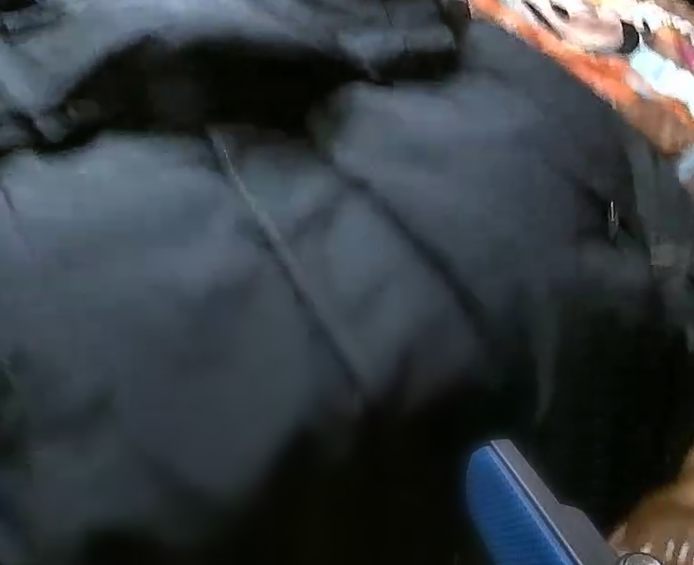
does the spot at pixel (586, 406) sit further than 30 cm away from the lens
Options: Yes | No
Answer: No
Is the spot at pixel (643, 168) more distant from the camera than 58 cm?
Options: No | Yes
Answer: No
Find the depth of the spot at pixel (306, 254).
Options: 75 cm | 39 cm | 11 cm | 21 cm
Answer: 21 cm
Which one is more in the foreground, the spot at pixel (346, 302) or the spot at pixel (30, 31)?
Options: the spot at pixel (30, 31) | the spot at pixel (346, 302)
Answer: the spot at pixel (346, 302)
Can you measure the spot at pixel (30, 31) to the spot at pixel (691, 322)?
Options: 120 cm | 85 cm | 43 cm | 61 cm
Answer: 43 cm
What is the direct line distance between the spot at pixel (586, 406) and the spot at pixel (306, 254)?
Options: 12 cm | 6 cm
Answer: 12 cm
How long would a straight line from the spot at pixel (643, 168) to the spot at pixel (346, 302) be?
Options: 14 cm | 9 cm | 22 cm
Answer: 22 cm
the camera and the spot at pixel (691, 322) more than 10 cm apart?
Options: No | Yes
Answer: Yes
